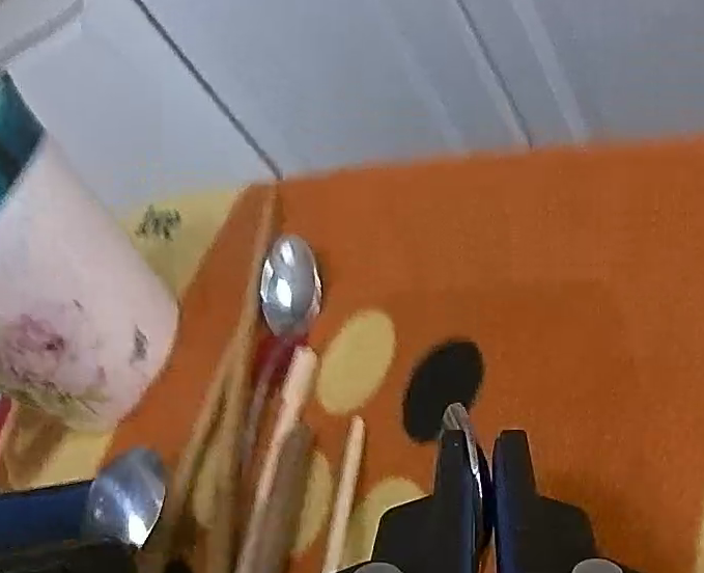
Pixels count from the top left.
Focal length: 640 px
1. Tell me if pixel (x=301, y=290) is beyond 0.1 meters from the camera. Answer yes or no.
Yes.
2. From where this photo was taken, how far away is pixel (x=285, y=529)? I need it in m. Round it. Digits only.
0.20
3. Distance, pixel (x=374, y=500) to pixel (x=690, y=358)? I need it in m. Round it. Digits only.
0.10
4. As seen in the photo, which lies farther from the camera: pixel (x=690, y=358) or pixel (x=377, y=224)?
pixel (x=377, y=224)
